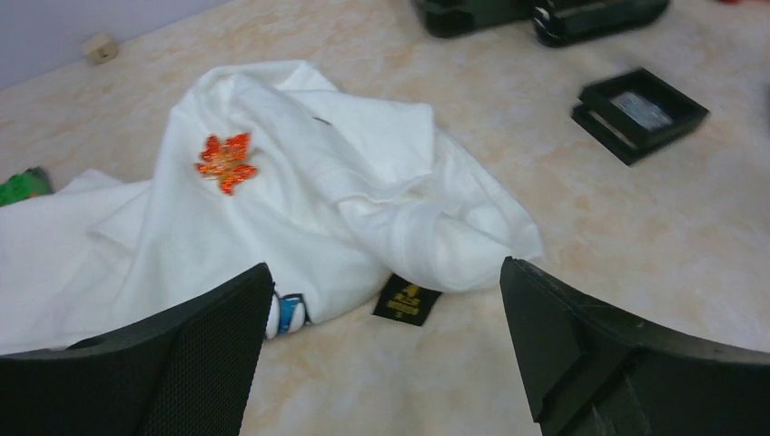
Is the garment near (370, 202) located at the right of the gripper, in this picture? nope
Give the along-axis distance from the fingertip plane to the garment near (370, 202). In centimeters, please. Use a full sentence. The forward offset of the garment near (370, 202) from the gripper's fingertips along the approach axis is 9.2 cm.
